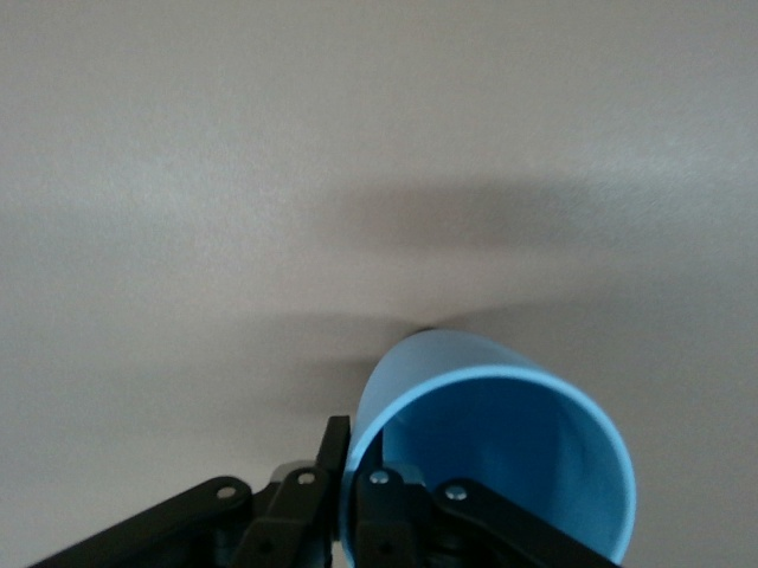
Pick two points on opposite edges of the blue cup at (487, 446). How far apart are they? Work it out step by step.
True span: about 7.6 cm
Opposite edges: (350, 448), (625, 445)
Span in pixels = sqrt((625 - 350)^2 + (448 - 445)^2) = 275 px
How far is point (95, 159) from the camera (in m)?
0.196
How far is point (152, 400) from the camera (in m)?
0.214
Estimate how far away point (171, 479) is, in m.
0.220
